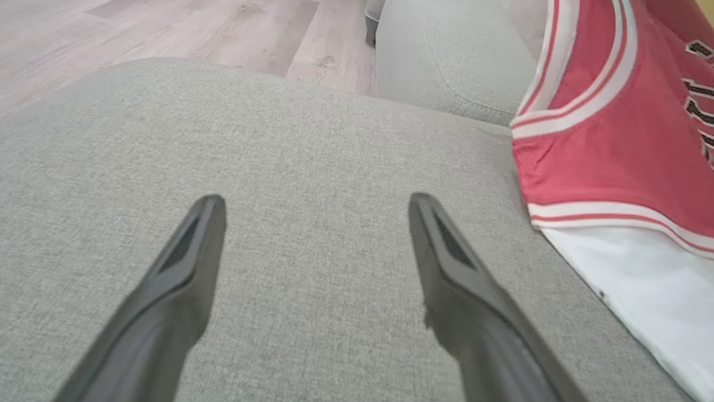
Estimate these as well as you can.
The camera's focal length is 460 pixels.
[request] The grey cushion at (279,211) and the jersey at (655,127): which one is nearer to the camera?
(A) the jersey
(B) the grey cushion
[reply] B
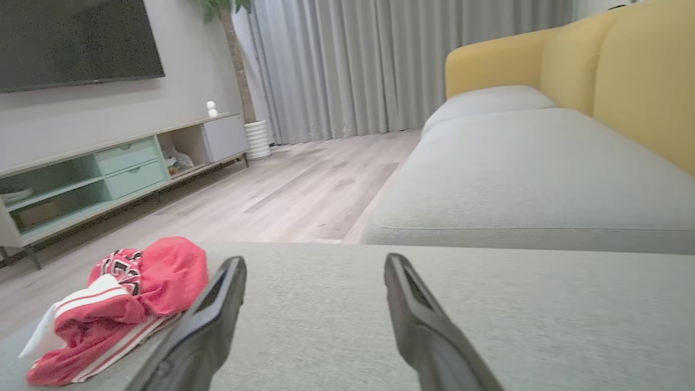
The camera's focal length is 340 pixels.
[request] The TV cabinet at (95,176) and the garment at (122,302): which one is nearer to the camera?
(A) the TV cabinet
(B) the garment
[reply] B
